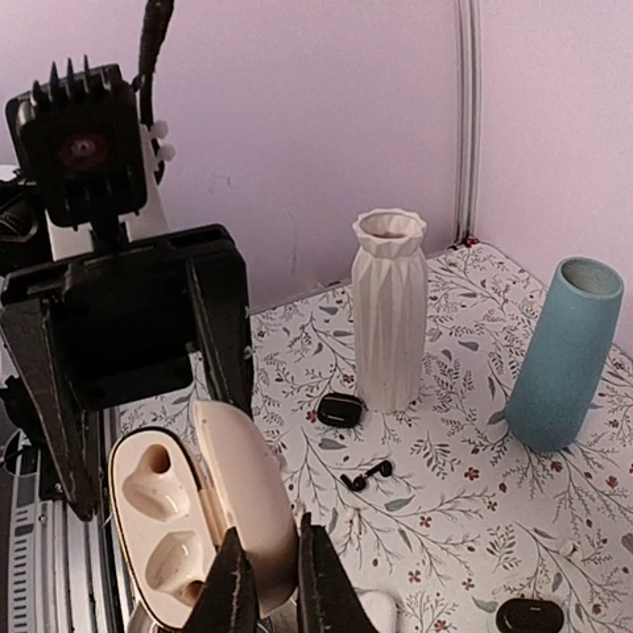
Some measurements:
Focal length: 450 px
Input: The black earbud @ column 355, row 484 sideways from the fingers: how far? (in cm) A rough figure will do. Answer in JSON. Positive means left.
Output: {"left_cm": -9}
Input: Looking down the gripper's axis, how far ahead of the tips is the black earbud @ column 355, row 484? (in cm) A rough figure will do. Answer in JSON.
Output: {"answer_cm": 27}
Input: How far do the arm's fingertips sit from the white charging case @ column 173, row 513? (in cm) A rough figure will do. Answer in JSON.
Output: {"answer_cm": 3}
